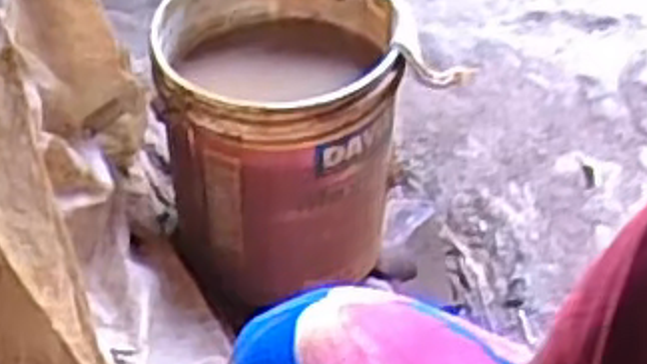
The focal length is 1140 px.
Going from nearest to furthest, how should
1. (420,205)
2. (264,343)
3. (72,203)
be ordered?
(264,343), (72,203), (420,205)

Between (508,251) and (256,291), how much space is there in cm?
23.8

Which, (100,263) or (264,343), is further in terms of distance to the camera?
(100,263)

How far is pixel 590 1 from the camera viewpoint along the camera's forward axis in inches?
43.06

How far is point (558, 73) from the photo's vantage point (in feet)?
3.401

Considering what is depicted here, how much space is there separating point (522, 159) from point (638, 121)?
105mm

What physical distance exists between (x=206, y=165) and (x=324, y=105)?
3.87 inches

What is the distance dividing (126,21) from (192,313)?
1.418 ft

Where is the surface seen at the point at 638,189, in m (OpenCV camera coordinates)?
(0.260, 0.007, 0.972)

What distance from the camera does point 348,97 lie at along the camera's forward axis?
2.369 ft

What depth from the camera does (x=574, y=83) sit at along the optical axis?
40.53 inches

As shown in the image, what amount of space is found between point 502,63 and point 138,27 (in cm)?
33.8

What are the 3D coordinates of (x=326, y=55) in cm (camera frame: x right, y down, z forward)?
(0.2, -9.4, 85.4)

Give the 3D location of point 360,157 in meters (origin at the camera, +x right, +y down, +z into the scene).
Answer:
(0.024, -0.016, 0.765)

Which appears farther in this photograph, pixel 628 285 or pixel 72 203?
pixel 72 203

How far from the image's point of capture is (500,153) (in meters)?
1.002

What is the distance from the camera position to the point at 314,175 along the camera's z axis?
0.754 meters

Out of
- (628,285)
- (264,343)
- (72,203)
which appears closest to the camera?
(628,285)

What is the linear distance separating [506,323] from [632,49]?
29.2cm

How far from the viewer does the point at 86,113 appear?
2.443 ft

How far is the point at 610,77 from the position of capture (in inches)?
40.64

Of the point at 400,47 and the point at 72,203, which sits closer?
the point at 72,203

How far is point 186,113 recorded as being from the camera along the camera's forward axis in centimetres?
73.8
